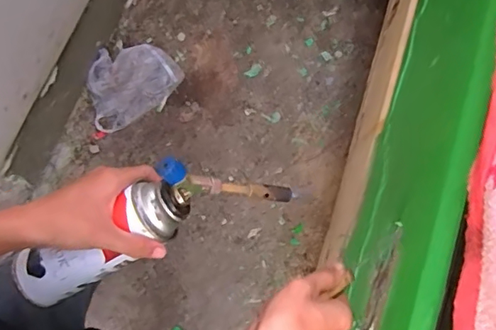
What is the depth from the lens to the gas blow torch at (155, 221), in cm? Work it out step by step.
Opposite edges: (30, 300), (289, 187)
Real size parallel to the image plane ~ 27.2 cm
Apparent size = sqrt((289 - 30)**2 + (300 - 187)**2) = 283 px
Focal length ~ 510 px
Distance = focal length * real size / apparent size = 510 * 27.2 / 283 = 49.0 cm
